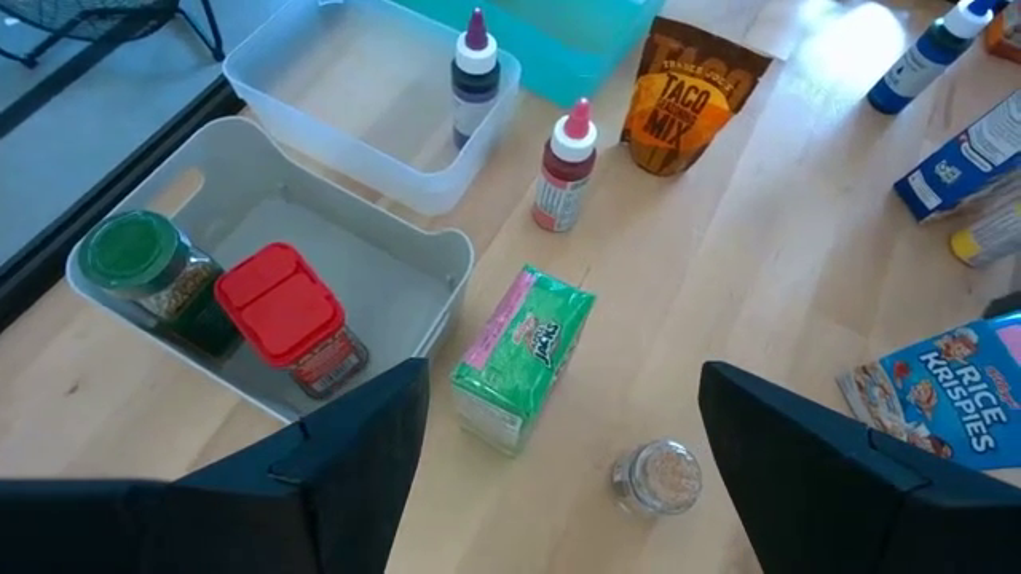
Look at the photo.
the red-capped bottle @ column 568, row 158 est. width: 0.033 m
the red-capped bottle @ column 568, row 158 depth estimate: 0.325 m
